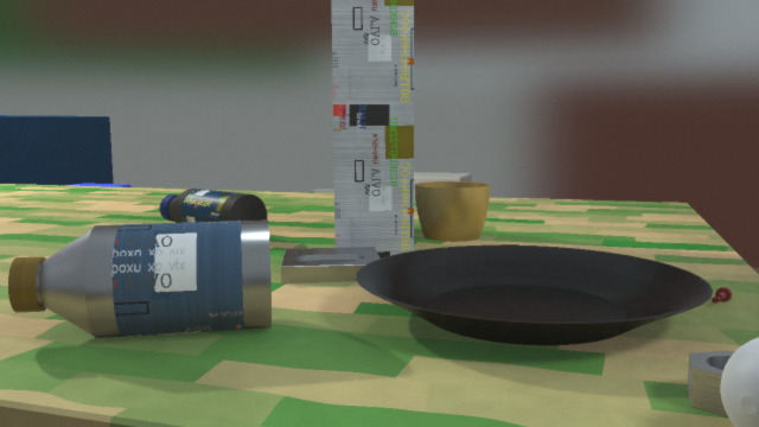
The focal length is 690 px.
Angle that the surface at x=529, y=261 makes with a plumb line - 61°
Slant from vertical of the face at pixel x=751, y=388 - 16°
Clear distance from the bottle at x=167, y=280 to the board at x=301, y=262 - 0.078 m
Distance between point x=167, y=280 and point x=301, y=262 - 0.169 m
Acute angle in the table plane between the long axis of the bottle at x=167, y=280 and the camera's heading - 79°
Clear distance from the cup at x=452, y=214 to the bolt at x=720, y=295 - 0.261 m
